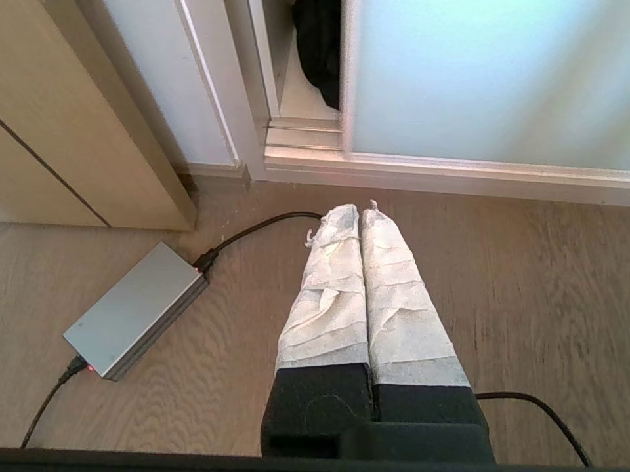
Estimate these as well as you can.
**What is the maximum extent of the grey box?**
21.5cm

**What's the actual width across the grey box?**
11.2cm

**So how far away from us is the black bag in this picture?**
78.6cm

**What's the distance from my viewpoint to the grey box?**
67.9cm

